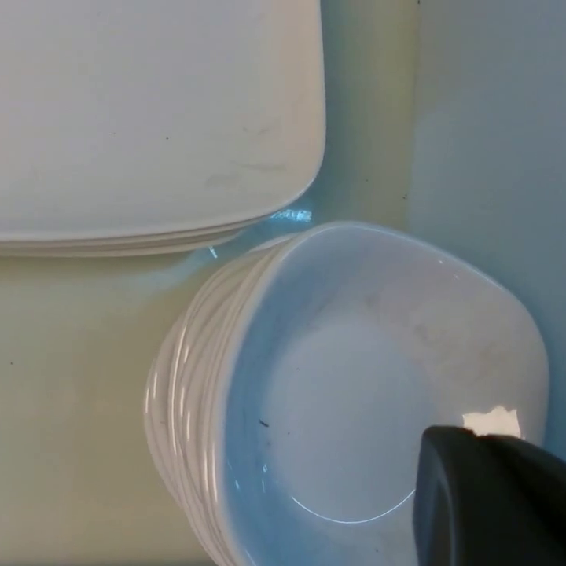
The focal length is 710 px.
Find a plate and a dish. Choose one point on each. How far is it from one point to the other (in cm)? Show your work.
Plate: pixel (5, 117), depth ~ 24.8 cm
Dish: pixel (336, 378), depth ~ 25.2 cm
Gap across the image ~ 14.8 cm
Depth gap = 25.2 - 24.8 = 0.4 cm
Straight-line distance = sqrt(gap across the image**2 + depth gap**2) = sqrt(14.8**2 + 0.4**2) = 14.8 cm
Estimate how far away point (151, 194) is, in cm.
25.8
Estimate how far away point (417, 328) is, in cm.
25.9
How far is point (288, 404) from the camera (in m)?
0.244
